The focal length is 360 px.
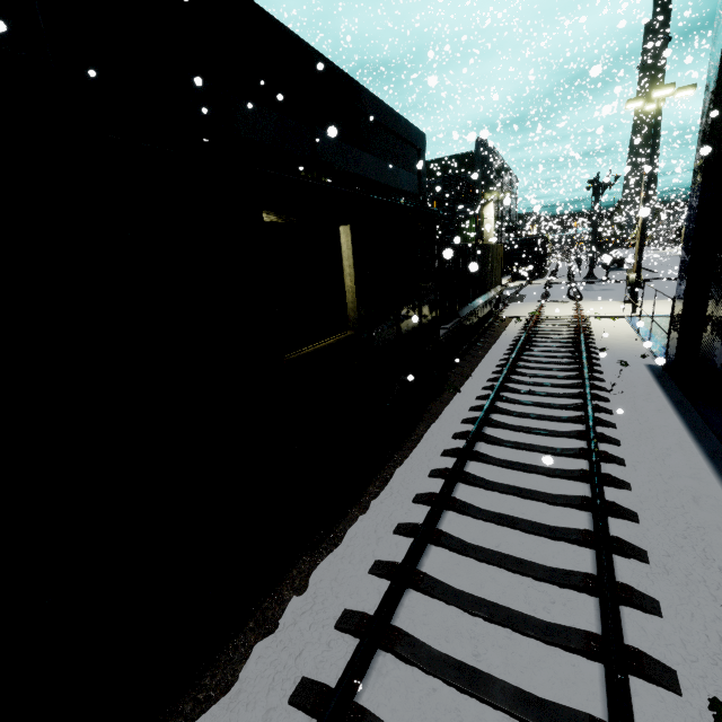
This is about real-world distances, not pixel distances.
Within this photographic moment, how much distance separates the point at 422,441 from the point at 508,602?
403 centimetres

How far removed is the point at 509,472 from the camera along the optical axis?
6438mm

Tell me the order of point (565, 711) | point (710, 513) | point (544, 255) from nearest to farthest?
point (565, 711)
point (710, 513)
point (544, 255)

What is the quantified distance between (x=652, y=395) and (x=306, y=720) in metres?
10.3

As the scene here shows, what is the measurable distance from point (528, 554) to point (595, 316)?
60.2ft

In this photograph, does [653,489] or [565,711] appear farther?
[653,489]

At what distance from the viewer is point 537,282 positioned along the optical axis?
38.5m

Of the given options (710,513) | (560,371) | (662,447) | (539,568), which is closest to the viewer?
(539,568)

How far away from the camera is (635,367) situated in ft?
37.4

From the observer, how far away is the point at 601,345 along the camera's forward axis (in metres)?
13.8

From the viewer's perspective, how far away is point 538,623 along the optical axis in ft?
12.3

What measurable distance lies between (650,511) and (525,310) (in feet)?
61.8

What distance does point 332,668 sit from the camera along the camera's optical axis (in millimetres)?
3512

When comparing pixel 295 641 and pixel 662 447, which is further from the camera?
pixel 662 447

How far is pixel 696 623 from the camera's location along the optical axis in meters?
3.69

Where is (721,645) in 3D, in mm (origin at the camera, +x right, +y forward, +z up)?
(3495, 3500, -2762)

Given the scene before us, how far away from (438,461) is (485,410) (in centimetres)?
209

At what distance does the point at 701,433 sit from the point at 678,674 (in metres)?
5.89

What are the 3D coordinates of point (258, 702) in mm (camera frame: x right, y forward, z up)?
(-946, 3346, -3163)

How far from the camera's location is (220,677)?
11.9ft

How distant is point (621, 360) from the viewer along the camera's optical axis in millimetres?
11531

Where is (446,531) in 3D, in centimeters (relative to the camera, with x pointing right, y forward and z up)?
(118, 499, -236)

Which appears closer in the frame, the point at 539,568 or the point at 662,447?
the point at 539,568
